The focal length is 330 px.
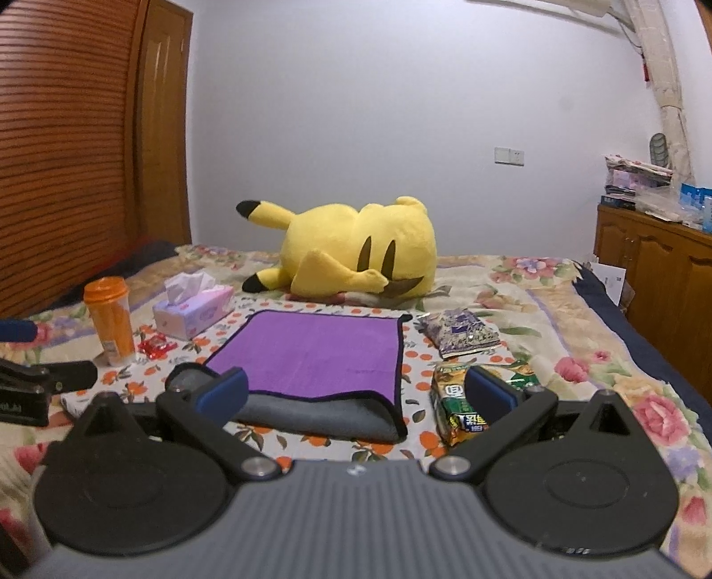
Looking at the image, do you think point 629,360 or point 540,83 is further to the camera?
point 540,83

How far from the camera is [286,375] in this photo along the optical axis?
0.455m

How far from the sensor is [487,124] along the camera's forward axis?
5.029 feet

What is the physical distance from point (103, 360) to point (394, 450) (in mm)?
506

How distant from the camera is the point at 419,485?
51 millimetres

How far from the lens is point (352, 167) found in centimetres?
175.5

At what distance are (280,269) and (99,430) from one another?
2.732 feet

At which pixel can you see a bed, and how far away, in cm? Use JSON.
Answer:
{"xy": [556, 303], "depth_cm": 75.3}

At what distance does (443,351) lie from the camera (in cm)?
51.0

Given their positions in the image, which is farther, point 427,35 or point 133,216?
point 427,35

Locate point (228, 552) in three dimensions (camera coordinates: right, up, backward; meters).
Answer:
(-0.019, -0.037, -0.033)

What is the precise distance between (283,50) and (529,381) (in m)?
2.087

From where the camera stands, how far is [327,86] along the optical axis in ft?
5.290

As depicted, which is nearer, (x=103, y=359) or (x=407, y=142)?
(x=103, y=359)

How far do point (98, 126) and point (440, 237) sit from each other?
1.706 meters

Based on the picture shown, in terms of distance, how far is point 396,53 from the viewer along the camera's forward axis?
1.480 metres

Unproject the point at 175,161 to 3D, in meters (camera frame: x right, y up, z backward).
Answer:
(-1.178, 0.843, -1.762)

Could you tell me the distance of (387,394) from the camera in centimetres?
41.5

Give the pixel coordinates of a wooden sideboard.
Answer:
(659, 267)
